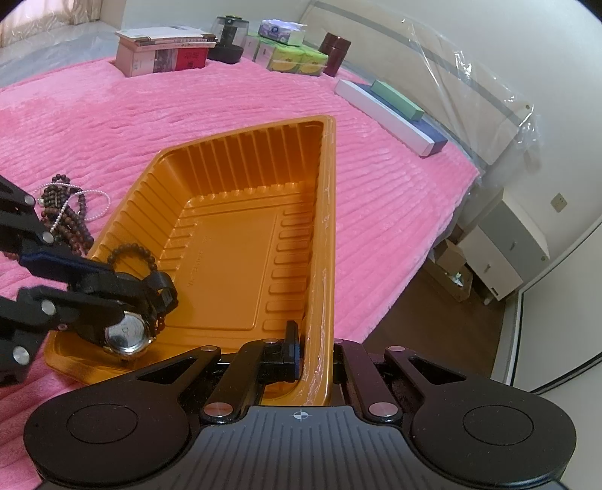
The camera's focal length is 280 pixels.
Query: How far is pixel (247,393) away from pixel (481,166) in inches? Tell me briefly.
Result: They're about 62.0 inches apart.
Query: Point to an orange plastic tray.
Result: (241,241)
